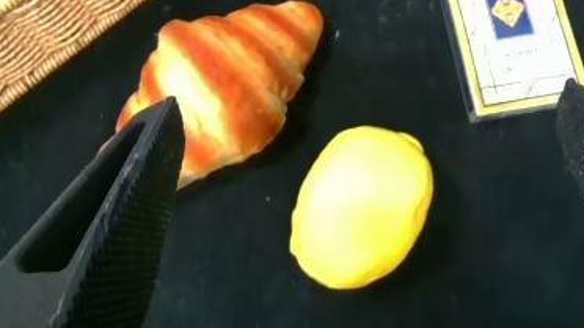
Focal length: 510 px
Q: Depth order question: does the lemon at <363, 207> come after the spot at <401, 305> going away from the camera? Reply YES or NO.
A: NO
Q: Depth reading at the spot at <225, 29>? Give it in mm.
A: 257 mm
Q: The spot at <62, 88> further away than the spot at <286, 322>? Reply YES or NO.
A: YES
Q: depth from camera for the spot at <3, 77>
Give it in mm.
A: 292 mm
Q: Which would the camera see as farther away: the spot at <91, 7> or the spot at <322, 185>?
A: The spot at <91, 7>
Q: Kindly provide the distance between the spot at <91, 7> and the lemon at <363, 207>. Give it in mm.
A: 190 mm
